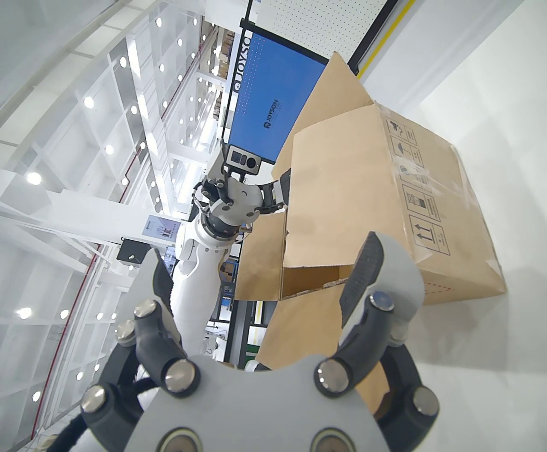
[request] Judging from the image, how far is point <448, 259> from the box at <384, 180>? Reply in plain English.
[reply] It's about 0.10 meters.
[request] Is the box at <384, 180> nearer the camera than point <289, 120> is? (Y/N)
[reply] Y
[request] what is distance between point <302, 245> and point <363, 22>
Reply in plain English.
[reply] Close to 2.41 meters.
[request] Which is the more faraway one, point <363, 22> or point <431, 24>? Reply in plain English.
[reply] Point <363, 22> is farther.
